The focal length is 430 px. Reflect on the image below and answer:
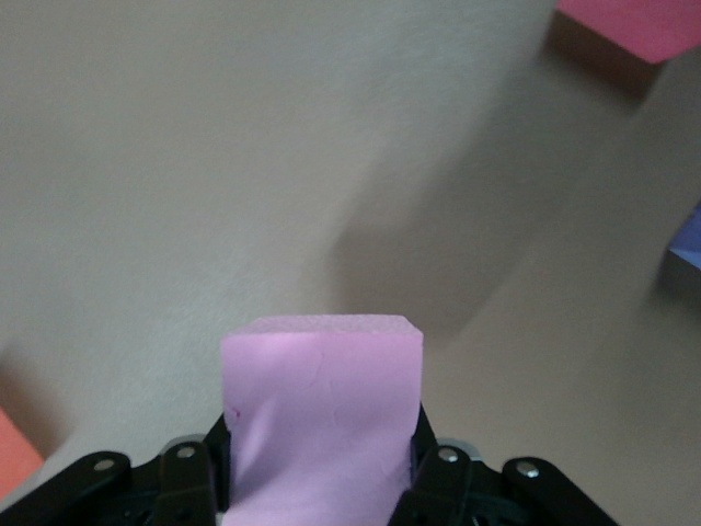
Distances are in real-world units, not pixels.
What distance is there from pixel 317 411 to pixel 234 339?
0.031m

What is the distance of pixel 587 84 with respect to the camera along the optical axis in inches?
8.51

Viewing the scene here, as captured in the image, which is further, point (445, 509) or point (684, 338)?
point (684, 338)

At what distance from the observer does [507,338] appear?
0.786 feet

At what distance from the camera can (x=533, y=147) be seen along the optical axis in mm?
222

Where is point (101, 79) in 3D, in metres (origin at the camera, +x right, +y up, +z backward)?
(-0.132, 0.098, -0.220)

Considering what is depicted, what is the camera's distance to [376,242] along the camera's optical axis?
23.2 cm

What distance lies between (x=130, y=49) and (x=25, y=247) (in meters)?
0.123

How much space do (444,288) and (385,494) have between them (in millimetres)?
132

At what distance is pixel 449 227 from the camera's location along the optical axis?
0.230 m

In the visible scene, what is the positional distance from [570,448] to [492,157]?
17.7cm

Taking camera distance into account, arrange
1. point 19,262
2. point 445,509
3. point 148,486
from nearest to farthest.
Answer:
point 445,509 < point 148,486 < point 19,262

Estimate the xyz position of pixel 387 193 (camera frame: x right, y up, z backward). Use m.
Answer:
(0.018, 0.040, -0.227)

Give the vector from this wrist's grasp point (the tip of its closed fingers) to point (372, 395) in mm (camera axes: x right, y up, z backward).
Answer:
(16, 26, 42)

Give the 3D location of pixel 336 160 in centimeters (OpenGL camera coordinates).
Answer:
(-0.9, 5.7, -22.5)

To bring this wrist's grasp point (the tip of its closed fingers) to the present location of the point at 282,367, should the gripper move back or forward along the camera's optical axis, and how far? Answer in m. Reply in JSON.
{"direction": "back", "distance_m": 0.043}

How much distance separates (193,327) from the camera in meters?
0.241

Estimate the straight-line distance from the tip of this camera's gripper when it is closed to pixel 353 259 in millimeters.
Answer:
97

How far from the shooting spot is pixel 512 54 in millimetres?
214

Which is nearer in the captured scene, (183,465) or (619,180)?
(183,465)

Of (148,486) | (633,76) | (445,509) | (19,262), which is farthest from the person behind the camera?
(19,262)

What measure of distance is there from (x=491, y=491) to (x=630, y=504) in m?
0.218

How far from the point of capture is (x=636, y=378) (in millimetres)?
243

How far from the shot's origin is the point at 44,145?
22.6 centimetres

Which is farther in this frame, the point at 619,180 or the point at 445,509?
the point at 619,180

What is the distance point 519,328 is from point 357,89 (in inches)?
6.19

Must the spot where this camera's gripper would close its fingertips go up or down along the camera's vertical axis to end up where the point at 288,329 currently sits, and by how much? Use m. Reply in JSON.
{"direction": "up", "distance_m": 0.044}
